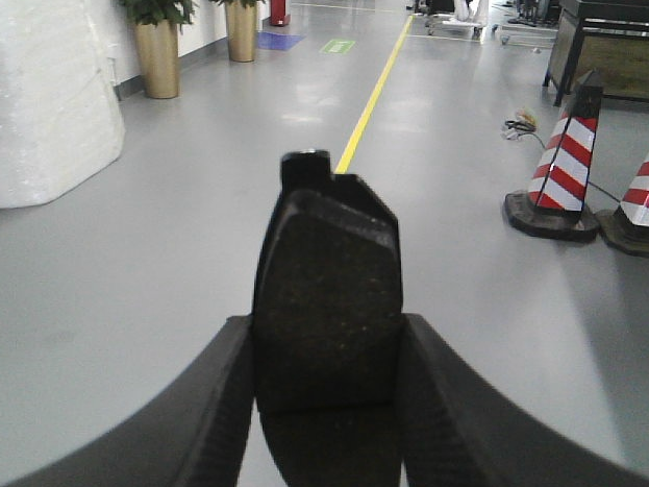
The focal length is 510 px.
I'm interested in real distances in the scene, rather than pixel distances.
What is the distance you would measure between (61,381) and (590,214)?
6.865 ft

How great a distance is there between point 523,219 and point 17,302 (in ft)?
6.350

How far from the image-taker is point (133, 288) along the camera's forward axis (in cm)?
176.7

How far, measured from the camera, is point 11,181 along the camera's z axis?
2.144 m

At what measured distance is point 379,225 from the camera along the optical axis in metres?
0.125

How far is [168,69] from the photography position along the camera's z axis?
3551 mm

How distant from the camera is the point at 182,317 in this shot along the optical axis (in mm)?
1646

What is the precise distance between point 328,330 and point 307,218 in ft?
0.091

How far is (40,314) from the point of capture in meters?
1.639

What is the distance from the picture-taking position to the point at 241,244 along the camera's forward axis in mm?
2026

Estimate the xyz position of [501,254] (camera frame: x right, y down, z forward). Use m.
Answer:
(0.704, 0.045, 2.058)

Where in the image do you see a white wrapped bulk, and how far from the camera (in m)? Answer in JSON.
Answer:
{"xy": [49, 96], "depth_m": 2.143}

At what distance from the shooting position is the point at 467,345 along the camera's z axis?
1608 millimetres

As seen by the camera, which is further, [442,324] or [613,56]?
[613,56]

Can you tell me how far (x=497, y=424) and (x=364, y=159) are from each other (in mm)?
2784

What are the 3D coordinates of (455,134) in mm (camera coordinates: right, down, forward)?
(829, -693, 3237)

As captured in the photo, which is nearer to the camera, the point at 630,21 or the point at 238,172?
the point at 238,172

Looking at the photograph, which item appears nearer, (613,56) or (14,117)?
(14,117)
